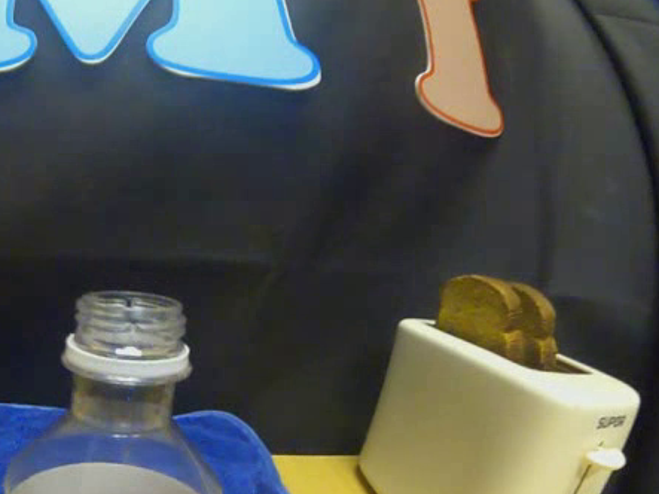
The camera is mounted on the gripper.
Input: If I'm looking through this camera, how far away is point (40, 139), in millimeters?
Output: 304
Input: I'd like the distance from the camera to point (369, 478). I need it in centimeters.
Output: 37.0
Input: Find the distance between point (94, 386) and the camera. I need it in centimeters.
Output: 8.2
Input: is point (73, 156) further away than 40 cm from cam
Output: Nope.
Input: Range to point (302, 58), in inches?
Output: 16.0
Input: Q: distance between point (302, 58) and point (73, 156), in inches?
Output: 8.9
